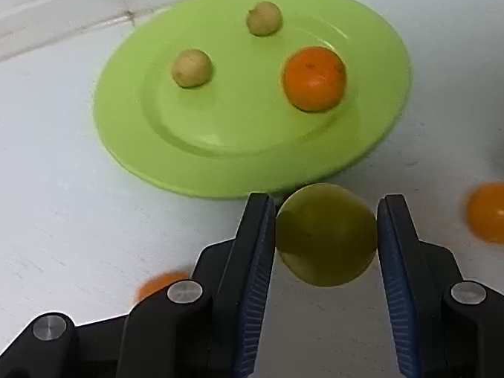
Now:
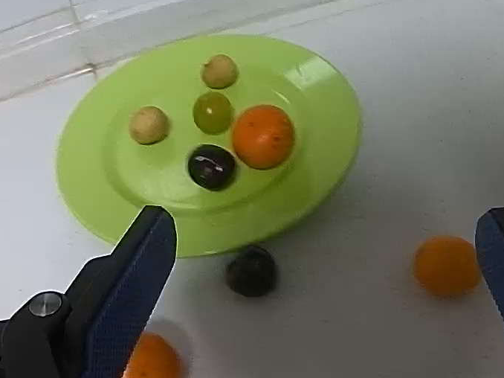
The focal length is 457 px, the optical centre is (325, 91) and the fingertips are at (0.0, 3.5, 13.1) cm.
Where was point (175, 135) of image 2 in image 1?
[218, 78]
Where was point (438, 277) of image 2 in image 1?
[491, 224]
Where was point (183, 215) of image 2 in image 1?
[229, 157]
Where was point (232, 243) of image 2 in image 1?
[275, 185]
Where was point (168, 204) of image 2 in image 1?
[213, 146]
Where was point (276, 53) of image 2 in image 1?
[323, 3]
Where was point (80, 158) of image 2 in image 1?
[119, 102]
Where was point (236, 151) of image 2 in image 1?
[285, 93]
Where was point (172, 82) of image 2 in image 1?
[216, 28]
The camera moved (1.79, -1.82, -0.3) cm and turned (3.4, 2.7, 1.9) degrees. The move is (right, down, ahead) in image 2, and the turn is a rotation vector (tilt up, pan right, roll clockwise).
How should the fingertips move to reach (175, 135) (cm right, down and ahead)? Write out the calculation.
Same point in image 1: (218, 78)
Lens distortion: small
With the camera's turn undone = (218, 78) rotated by (-3.4, -2.7, -1.9) degrees = (195, 109)
Parallax in y = 109 - 135 = -26 px
Pixels from centre = 109 - 91 = 18 px
Depth = (focal length * move down - pixels from centre * move ahead) / parallax = (457 * (-1.82) - 18 * (-0.3)) / (-26) = (-831.74 - (-5.4)) / (-26) = -826.34 / (-26) = 31.8 cm
Right of the camera ~ -10.9 cm
Down from the camera ~ 3.1 cm
Offset = (right, down, depth) - fingertips = (-10.9, 3.1, 31.8) - (0.0, 3.5, 13.1) = (-10.9, -0.4, 18.7) cm
Would the fingertips close on that exact spot? no
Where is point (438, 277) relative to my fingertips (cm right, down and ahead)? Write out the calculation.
Same point in image 1: (491, 224)
Lens distortion: too large to triangulate
Depth ~ 21.0 cm
Right of the camera ~ 5.6 cm
Down from the camera ~ 9.2 cm
Offset = (right, down, depth) - fingertips = (5.6, 9.2, 21.0) - (0.0, 3.5, 13.1) = (5.6, 5.7, 7.9) cm
Would the fingertips close on that exact spot? no
